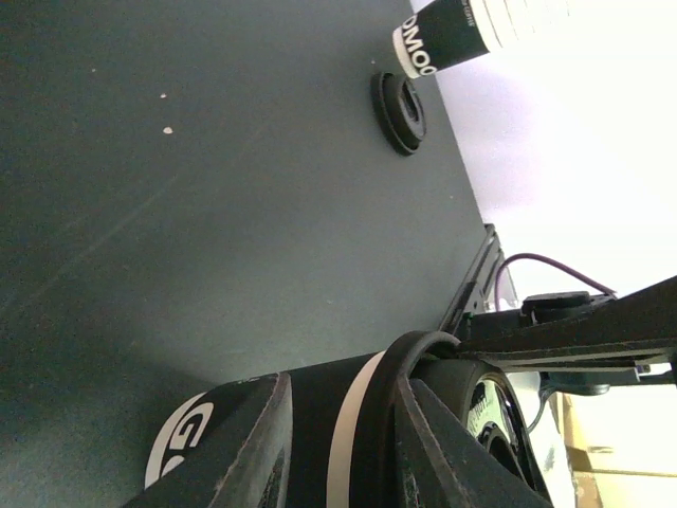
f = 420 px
Checking: how far is pixel column 613, row 74 from my camera right now?
51.9 cm
closer one? pixel column 83, row 104 / the coffee @ column 327, row 434
The coffee @ column 327, row 434
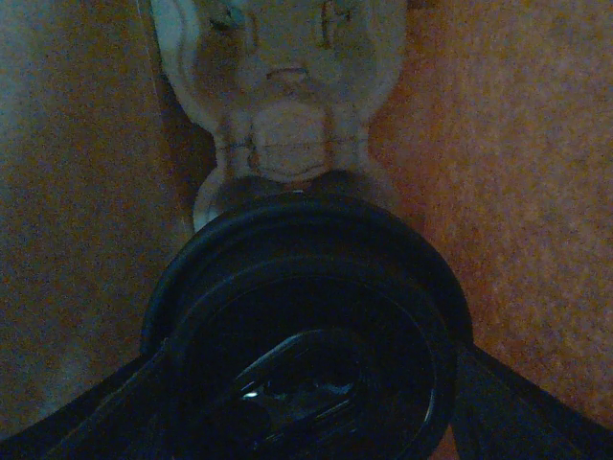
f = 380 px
Checking: how far is pixel column 344, row 409 from my camera right now?
9.1 cm
closer one? pixel column 160, row 420 / pixel column 102, row 412
Pixel column 102, row 412
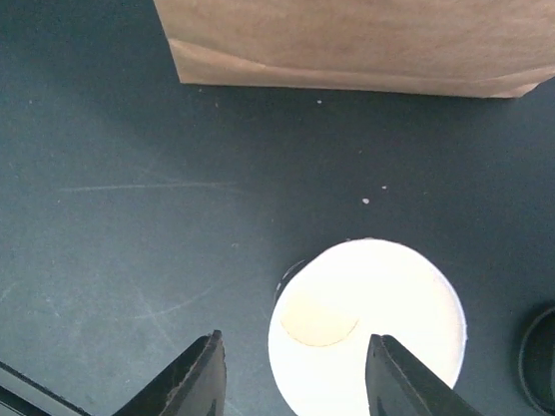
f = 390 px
Checking: how far is the brown paper bag @ column 369, row 30 from my camera right now?
18.7 cm
closer one? pixel column 36, row 128 / pixel column 387, row 407
Pixel column 387, row 407
